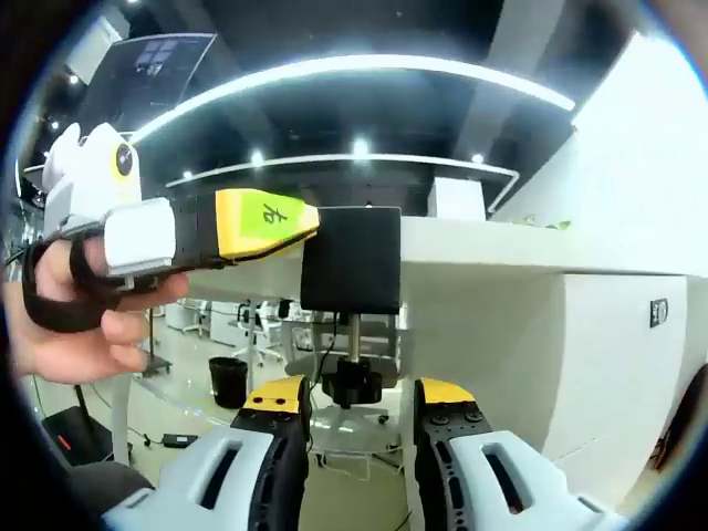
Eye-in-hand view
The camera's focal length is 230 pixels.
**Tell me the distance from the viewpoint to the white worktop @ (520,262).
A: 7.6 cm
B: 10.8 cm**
B

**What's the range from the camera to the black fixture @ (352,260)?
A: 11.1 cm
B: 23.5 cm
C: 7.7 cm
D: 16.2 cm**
A

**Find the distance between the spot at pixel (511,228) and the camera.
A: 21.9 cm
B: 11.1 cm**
B

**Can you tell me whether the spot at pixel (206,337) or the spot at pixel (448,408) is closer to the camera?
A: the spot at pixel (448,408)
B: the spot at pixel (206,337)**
A

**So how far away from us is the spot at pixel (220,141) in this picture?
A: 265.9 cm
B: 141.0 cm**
A

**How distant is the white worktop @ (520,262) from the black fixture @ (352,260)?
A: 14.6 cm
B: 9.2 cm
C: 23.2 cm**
B

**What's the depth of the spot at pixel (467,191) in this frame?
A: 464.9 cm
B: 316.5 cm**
B

